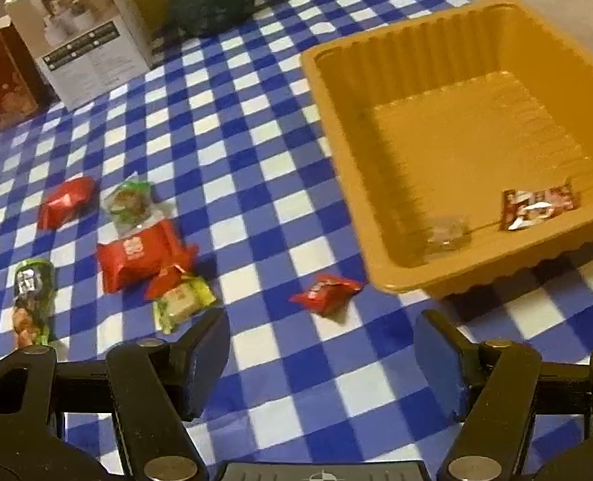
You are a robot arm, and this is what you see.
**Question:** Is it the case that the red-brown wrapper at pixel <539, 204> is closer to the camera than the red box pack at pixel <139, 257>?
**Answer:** Yes

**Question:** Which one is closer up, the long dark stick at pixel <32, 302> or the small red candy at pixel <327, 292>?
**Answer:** small red candy

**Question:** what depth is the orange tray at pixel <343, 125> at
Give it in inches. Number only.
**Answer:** 14.3

